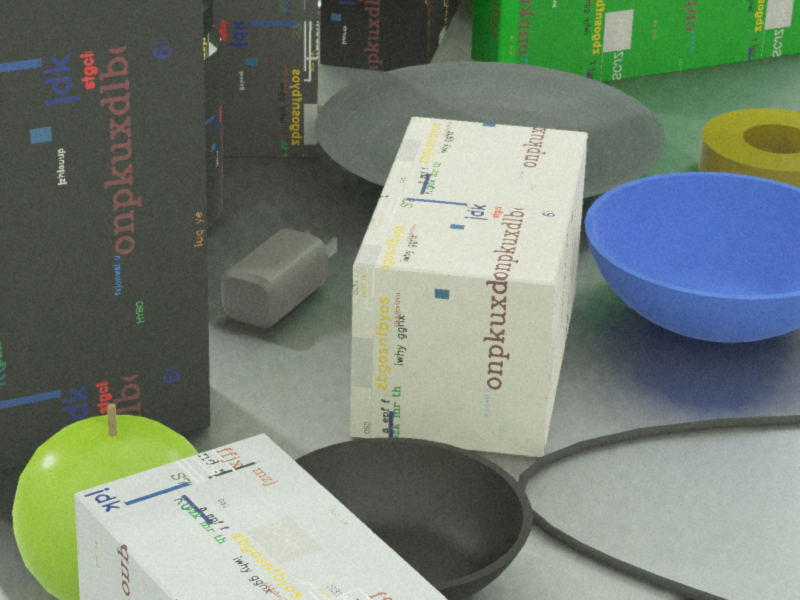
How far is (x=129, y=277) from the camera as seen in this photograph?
72.7cm

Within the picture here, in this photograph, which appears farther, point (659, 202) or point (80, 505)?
point (659, 202)

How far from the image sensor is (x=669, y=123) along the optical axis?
1017 mm

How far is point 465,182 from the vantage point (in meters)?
0.79

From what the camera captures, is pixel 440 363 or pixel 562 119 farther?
pixel 562 119

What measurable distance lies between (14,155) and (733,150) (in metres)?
0.37

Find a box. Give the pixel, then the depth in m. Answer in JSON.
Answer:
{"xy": [468, 286], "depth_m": 0.729}

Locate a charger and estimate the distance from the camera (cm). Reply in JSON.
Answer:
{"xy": [276, 277], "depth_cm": 82.6}

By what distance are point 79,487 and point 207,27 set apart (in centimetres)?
27.7

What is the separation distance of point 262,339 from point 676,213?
18.4cm

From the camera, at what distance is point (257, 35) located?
3.091 feet

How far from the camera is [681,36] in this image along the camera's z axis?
41.89 inches

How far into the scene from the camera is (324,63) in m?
1.07

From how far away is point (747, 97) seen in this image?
1047mm

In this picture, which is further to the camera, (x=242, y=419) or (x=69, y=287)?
(x=242, y=419)

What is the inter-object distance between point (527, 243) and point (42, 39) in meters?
0.18

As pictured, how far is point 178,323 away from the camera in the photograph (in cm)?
74.3

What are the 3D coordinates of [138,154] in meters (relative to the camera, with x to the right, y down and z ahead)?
(-0.086, -0.048, 0.707)

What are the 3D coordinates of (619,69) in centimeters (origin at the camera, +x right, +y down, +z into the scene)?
(10.8, -11.3, 105.8)
